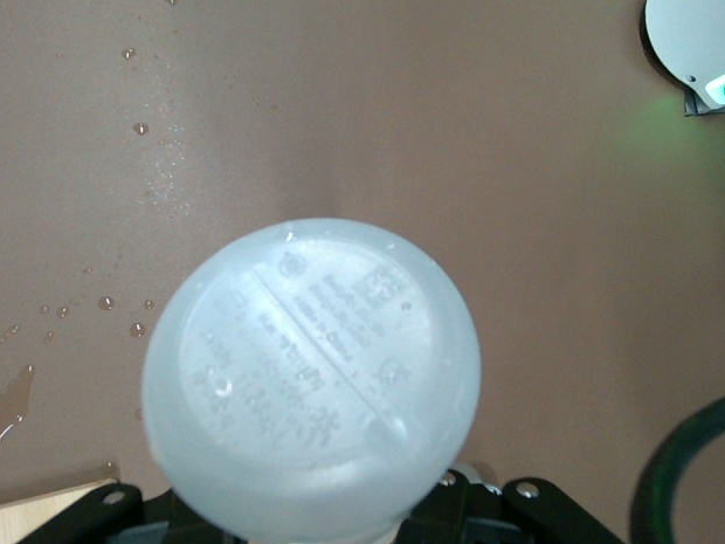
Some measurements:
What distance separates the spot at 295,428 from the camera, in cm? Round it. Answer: 10
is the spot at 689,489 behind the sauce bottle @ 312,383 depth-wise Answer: yep
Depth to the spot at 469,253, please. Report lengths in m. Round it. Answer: 0.43
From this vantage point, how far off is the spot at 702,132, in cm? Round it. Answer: 51
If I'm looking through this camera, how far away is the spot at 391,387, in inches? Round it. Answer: 4
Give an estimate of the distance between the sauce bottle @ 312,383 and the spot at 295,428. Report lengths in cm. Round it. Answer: 1
